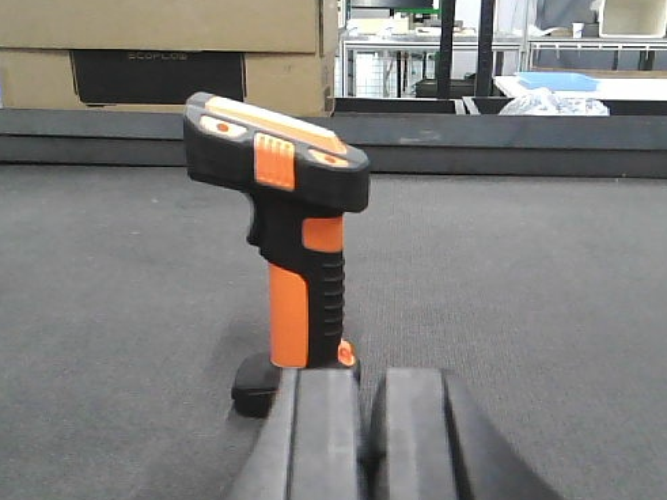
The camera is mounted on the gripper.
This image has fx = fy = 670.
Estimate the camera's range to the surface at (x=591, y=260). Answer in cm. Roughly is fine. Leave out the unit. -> 64
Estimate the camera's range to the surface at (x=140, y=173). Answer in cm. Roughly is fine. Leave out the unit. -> 99
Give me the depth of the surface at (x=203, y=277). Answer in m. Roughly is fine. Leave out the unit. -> 0.62
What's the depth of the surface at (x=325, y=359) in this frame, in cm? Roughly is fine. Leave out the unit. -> 42
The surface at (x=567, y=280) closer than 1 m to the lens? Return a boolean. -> True
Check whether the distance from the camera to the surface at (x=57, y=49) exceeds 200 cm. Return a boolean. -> False
